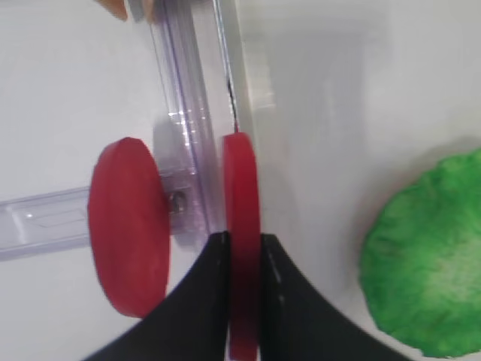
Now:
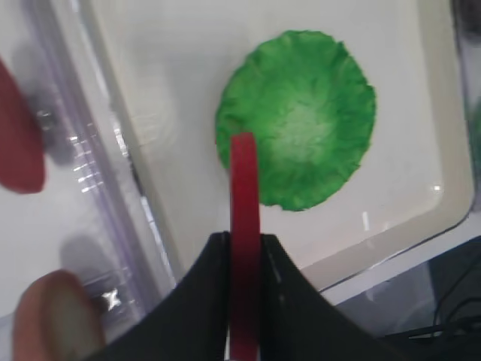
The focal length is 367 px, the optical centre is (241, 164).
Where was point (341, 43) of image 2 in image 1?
out of view
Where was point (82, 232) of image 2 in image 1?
hidden
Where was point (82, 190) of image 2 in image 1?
hidden
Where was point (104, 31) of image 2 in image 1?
[256, 115]
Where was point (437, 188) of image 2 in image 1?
out of view
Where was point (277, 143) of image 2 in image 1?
[435, 276]
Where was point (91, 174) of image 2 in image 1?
hidden
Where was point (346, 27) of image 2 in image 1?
out of view
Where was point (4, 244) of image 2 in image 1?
[115, 315]
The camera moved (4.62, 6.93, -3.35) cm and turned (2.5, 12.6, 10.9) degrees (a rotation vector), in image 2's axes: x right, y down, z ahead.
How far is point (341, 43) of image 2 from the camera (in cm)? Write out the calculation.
Same point in image 1: out of view, so can't triangulate
Depth: about 25.2 cm
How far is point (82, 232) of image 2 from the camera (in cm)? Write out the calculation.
Same point in image 1: hidden, so can't triangulate
Depth: about 25.2 cm
